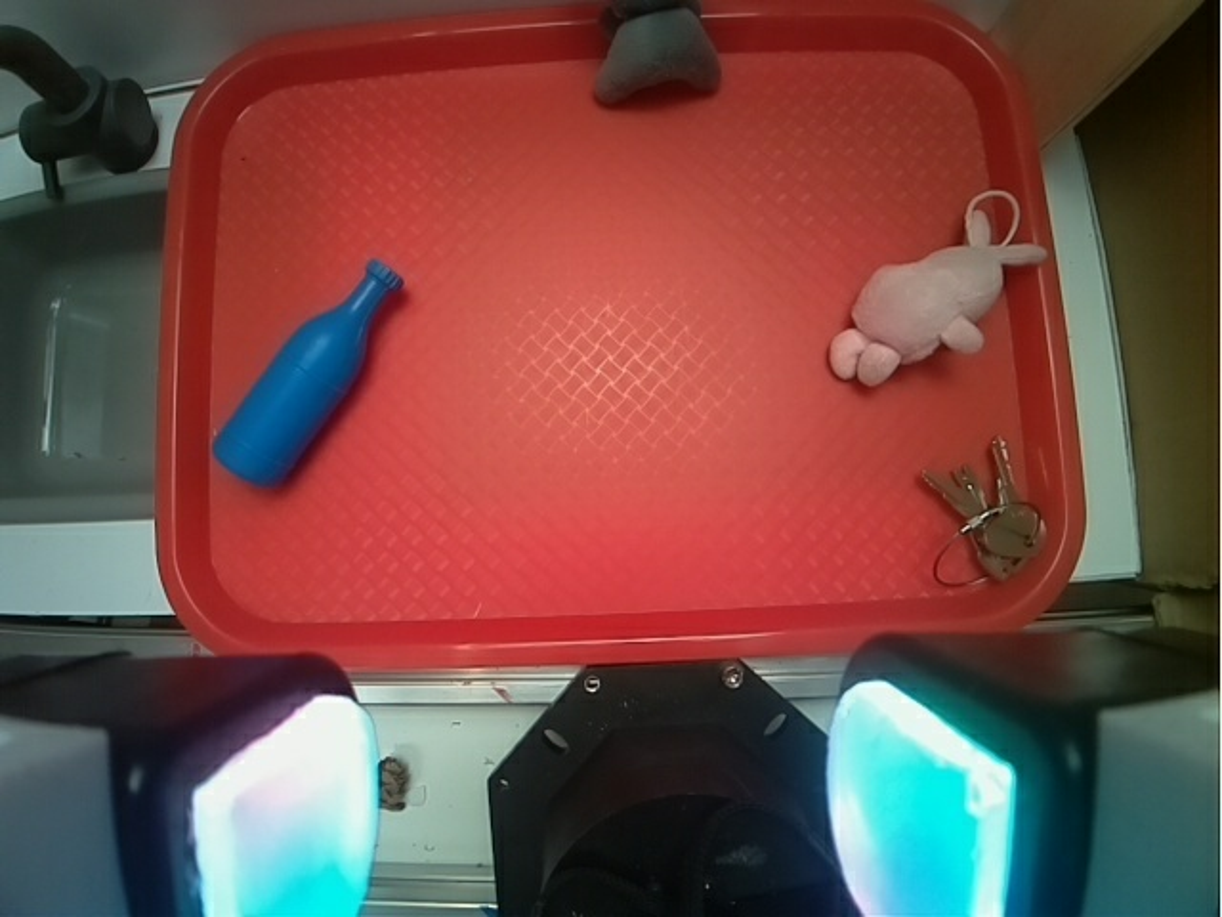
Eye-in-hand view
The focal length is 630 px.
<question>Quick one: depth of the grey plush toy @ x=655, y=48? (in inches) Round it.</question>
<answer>around 11 inches</answer>
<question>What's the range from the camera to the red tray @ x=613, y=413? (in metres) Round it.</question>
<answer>around 0.29 metres</answer>
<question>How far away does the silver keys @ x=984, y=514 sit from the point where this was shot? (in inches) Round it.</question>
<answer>around 11 inches</answer>
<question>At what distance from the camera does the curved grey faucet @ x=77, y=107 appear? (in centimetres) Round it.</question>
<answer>around 30 centimetres</answer>
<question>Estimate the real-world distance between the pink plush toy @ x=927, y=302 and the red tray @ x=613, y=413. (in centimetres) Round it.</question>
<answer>around 14 centimetres</answer>
